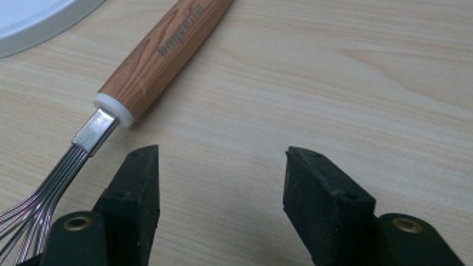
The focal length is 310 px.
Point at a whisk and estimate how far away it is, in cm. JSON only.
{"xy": [20, 226], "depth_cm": 12.3}
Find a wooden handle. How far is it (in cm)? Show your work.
Position in the image: (152, 65)
Endpoints: (157, 23), (192, 53)
Span in the image = √((192 - 157)² + (53 - 23)²) = 46 px
Real span ≈ 2.2 cm
Distance from the camera = focal length · real span / span in the image = 310 · 2.2 / 46 = 14.8 cm
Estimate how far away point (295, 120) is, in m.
0.14
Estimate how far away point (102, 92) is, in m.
0.14
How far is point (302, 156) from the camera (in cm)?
8.9
